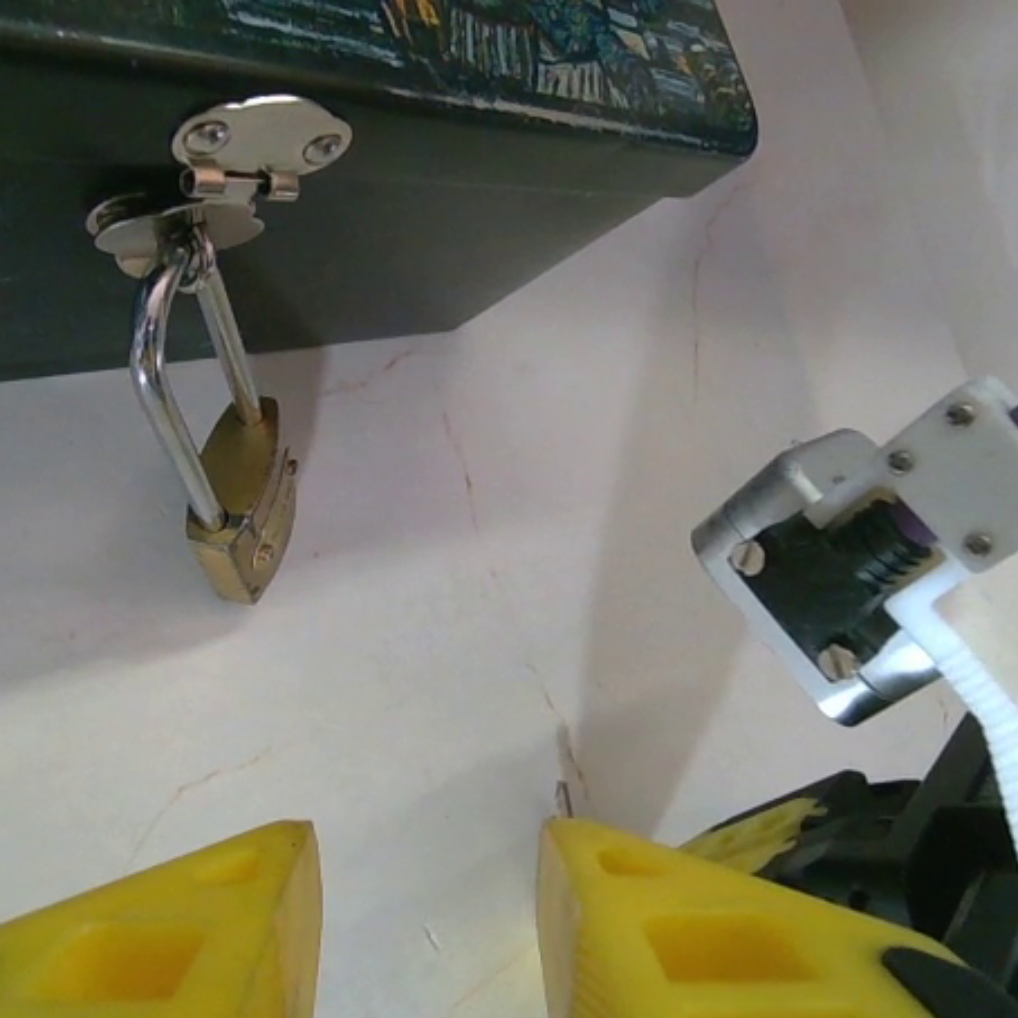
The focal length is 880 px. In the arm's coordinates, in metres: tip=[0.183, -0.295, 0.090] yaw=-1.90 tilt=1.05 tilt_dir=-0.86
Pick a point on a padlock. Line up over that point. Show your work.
Padlock: pixel (241, 483)
Where the gripper would land: (140, 869)
Error right in the picture ≈ -0.001 m
Error up in the picture ≈ 0.061 m
Picture right, in the arm's axes = (cos(yaw), sin(yaw)) = (cos(-1.90), sin(-1.90)) = (-0.323, -0.946)
Picture up, in the arm's axes = (-sin(yaw), cos(yaw)) = (0.946, -0.323)
Move = error right * picture right + error up * picture up = -0.001 * (-0.323, -0.946) + 0.061 * (0.946, -0.323) = (0.058, -0.019) m
Goal = tip + move = (0.183, -0.295) + (0.058, -0.019) = (0.241, -0.314) m
Distance to move = sqrt(0.058^2 + (-0.019)^2) = 0.061 m
Lined up before moving (within 0.02 m)? 0.061 >= 0.02, so no
